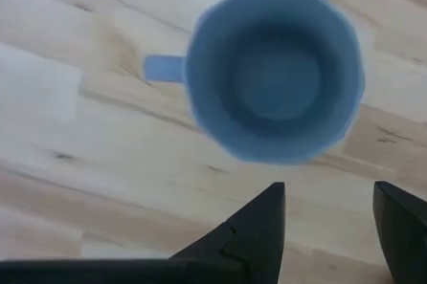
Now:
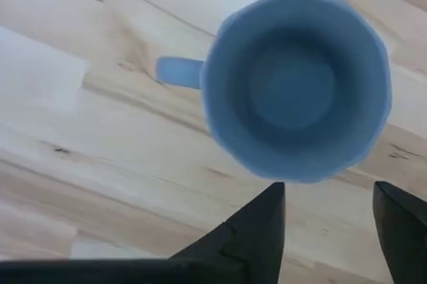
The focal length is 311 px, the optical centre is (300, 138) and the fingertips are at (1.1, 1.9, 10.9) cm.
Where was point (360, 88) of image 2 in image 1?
[340, 74]
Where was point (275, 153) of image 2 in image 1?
[261, 141]
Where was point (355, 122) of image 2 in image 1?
[337, 106]
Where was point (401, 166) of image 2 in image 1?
[391, 150]
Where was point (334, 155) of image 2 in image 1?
[316, 141]
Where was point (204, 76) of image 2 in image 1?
[185, 69]
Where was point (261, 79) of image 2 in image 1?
[248, 75]
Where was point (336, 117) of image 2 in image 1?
[322, 106]
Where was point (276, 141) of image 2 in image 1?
[264, 132]
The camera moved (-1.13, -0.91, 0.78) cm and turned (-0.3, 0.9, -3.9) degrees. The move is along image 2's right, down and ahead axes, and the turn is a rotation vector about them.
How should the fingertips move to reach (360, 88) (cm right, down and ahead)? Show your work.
In image 1: (340, 74)
Lens distortion: small
With the camera's turn undone = (340, 74) rotated by (0.3, -0.9, 3.9) degrees = (339, 75)
Disparity in x = 339 − 360 = -21 px
Pixels from centre = 339 − 300 = 39 px
Depth = (focal length × move right − pixels from centre × move ahead) ÷ disparity = (311 × (-1.13) − 39 × 0.78) ÷ (-21) = (-351.43 − 30.42) ÷ (-21) = -381.85 ÷ (-21) = 18.2 cm
Right of the camera = (x − centre x) × depth ÷ focal length = (360 − 300) × 18.2 ÷ 311 = 3.5 cm
Down from the camera = (y − centre y) × depth ÷ focal length = (88 − 138) × 18.2 ÷ 311 = -2.9 cm
Offset = (right, down, depth) − fingertips = (3.5, -2.9, 18.2) − (1.1, 1.9, 10.9) = (2.4, -4.8, 7.3) cm
Between the fingers? no
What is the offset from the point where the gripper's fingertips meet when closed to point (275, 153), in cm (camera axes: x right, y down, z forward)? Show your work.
In image 1: (261, 141)
Lens distortion: small
With the camera's turn undone = (261, 141) rotated by (0.3, -0.9, 3.9) degrees = (256, 137)
Disparity in x = 256 − 275 = -19 px
Pixels from centre = 256 − 300 = -44 px
Depth = (focal length × move right − pixels from centre × move ahead) ÷ disparity = (311 × (-1.13) − (-44) × 0.78) ÷ (-19) = (-351.43 − (-34.32)) ÷ (-19) = -317.11 ÷ (-19) = 16.7 cm
Right of the camera = (x − centre x) × depth ÷ focal length = (275 − 300) × 16.7 ÷ 311 = -1.3 cm
Down from the camera = (y − centre y) × depth ÷ focal length = (153 − 138) × 16.7 ÷ 311 = 0.8 cm
Offset = (right, down, depth) − fingertips = (-1.3, 0.8, 16.7) − (1.1, 1.9, 10.9) = (-2.4, -1.1, 5.8) cm
Between the fingers? no
